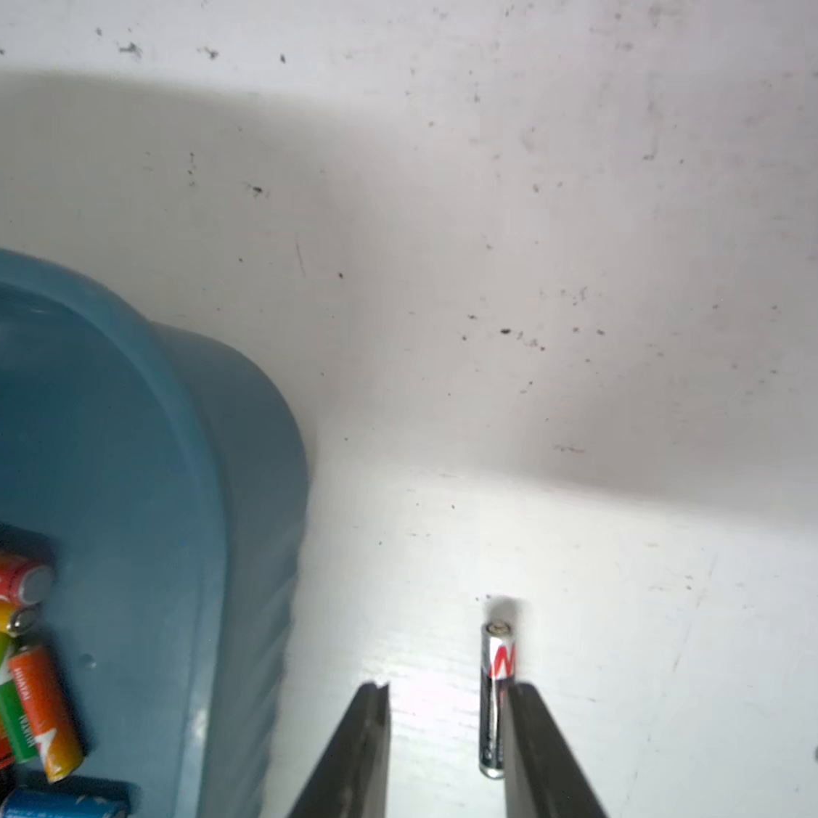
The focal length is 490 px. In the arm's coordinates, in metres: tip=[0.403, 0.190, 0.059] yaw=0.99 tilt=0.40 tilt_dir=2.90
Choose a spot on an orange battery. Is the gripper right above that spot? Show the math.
Orange battery: pixel (34, 673)
Going straight down, the gripper lands at: (460, 595)
Offset right in the picture ≈ -0.145 m
Offset up in the picture ≈ -0.033 m
Picture right, in the arm's axes = (cos(yaw), sin(yaw)) = (cos(0.99), sin(0.99)) = (0.549, 0.836)
Picture up, in the arm's axes = (-sin(yaw), cos(yaw)) = (-0.836, 0.549)
Move = offset right × picture right + offset up × picture up = -0.145 × (0.549, 0.836) + (-0.033) × (-0.836, 0.549) = (-0.052, -0.139) m
New position = tip + move = (0.403, 0.190) + (-0.052, -0.139) = (0.351, 0.051) m
Distance to move = √((-0.052)² + (-0.139)²) = 0.148 m
Lined up (within 0.02 m)? 0.148 ≥ 0.02, so no
